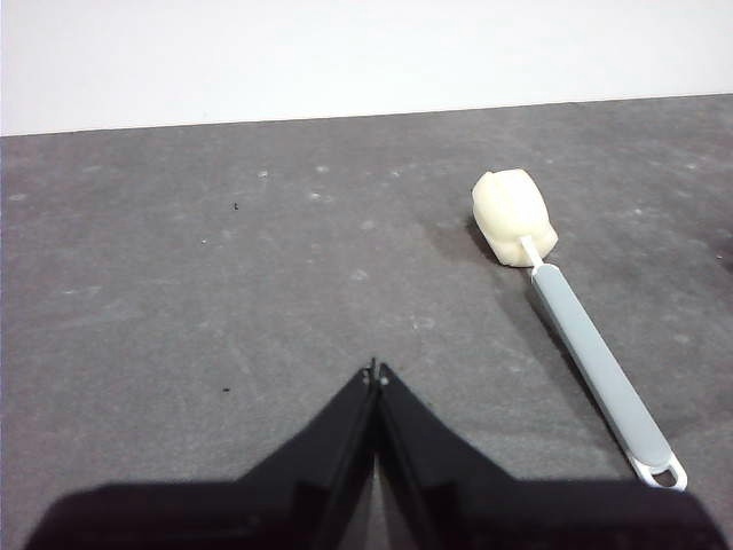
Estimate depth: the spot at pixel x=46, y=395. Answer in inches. 11 inches.
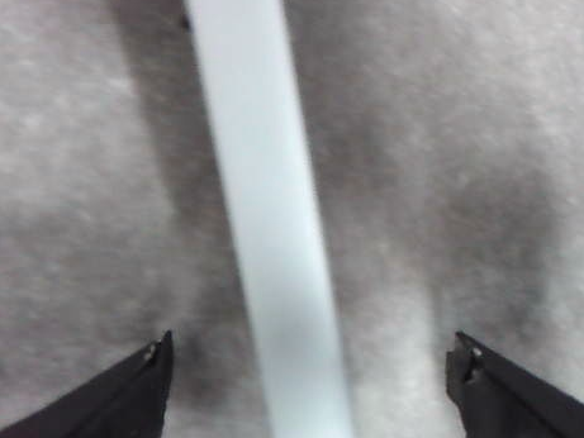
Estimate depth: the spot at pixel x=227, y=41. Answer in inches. 5 inches.
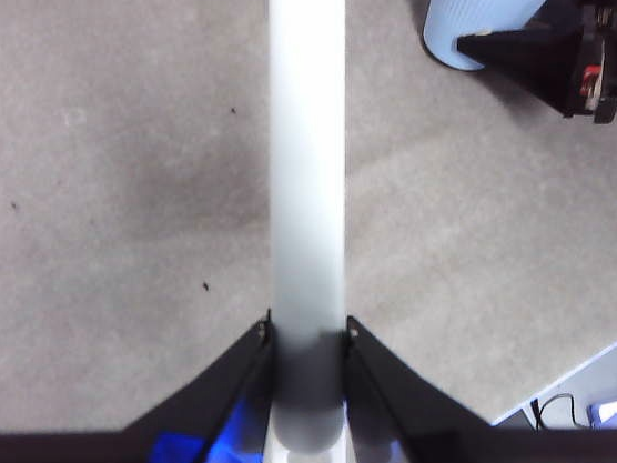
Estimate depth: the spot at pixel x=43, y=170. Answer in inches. 12 inches.
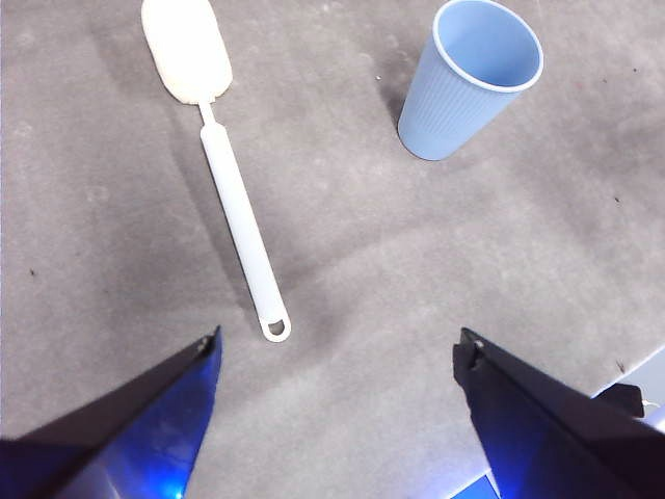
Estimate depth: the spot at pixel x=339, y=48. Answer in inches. 17 inches.
